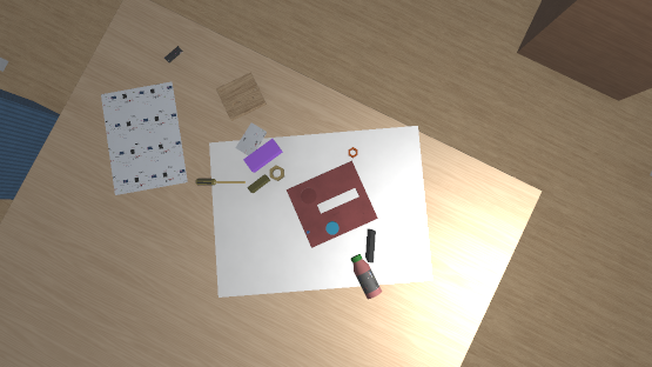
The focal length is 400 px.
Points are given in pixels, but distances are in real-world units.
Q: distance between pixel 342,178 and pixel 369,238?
~0.188 meters.
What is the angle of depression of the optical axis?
~86 deg.
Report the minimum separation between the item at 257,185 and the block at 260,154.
~0.027 meters.
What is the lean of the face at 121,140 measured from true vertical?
~90 deg.
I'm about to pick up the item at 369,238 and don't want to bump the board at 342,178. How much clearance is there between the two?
~0.015 meters.
